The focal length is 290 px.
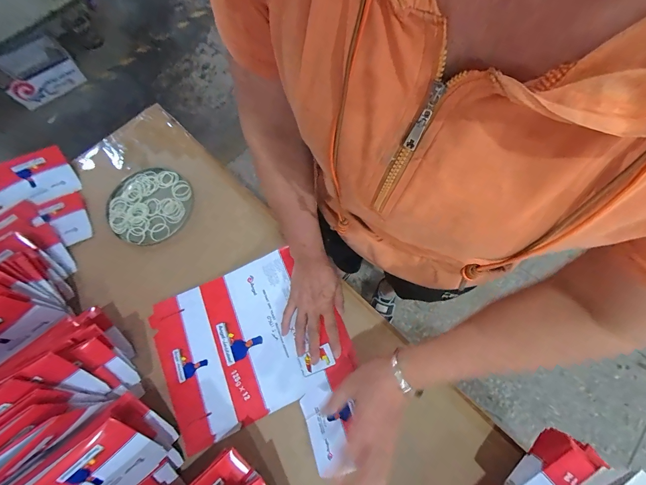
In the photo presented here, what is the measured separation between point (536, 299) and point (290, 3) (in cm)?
31.3

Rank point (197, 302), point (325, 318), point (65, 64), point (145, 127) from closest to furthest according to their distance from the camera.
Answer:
point (325, 318)
point (197, 302)
point (145, 127)
point (65, 64)

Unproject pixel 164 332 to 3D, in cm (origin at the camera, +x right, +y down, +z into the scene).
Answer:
(-27.6, 15.6, 50.6)

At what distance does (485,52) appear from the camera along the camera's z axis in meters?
0.14

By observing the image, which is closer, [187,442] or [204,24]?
[187,442]

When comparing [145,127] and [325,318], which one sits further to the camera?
[145,127]

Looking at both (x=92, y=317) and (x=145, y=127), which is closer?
(x=92, y=317)

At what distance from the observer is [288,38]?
17.9 centimetres

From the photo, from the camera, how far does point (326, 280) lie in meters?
0.45

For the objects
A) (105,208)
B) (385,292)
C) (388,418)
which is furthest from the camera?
(385,292)

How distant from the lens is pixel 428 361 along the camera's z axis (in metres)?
0.32

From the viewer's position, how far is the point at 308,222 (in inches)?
16.37

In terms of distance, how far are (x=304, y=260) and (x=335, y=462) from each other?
0.953ft

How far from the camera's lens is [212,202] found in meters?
0.60

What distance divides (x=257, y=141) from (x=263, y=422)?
42.8 cm

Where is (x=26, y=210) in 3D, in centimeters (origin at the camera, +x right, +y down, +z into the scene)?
(-58.1, -6.3, 56.9)

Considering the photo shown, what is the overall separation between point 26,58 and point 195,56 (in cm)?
88.4

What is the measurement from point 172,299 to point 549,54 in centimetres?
57.2

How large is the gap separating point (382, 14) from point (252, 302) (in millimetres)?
455

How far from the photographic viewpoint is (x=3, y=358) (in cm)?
46.4

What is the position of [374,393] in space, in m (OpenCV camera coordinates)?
(0.061, 0.180, 0.347)

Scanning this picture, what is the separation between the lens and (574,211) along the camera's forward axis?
0.468 ft

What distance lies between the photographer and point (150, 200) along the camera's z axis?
588mm
